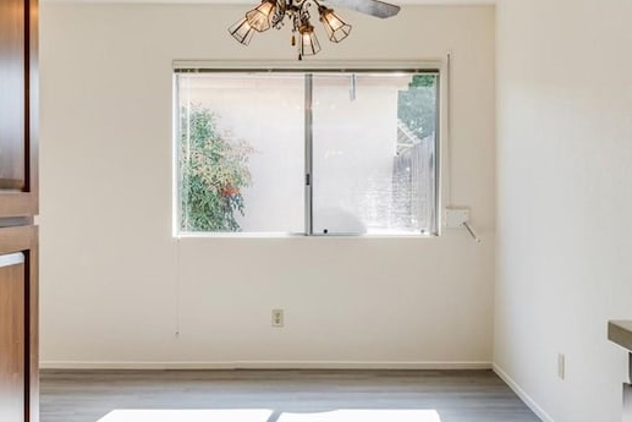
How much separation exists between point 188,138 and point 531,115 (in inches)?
89.5

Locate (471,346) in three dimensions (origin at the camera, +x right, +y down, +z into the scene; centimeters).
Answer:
(108, 95, 363)

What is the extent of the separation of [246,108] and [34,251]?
2.52 m

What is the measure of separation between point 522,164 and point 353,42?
1425mm

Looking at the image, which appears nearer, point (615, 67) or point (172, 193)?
point (615, 67)

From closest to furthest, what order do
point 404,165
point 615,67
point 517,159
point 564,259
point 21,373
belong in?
point 21,373
point 615,67
point 564,259
point 517,159
point 404,165

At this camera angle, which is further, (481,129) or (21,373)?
(481,129)

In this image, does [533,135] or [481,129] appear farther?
[481,129]

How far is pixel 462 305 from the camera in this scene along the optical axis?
3625 mm

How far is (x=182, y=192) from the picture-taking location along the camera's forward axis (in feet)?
12.3

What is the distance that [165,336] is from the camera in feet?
12.1

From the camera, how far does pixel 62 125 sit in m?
3.68

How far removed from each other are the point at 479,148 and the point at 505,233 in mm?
622

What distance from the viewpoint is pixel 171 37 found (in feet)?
12.0

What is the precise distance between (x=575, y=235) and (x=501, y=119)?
126 centimetres

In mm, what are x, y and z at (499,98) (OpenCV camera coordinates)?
(1236, -758, 3474)

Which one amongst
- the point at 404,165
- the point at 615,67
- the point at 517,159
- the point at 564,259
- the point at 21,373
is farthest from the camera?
the point at 404,165

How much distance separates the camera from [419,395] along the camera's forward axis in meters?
3.14

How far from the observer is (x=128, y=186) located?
369cm

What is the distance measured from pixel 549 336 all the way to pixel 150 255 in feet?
8.48

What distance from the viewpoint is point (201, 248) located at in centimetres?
368

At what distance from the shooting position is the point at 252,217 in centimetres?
375

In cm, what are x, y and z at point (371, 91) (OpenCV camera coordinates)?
(39, -85, 370)
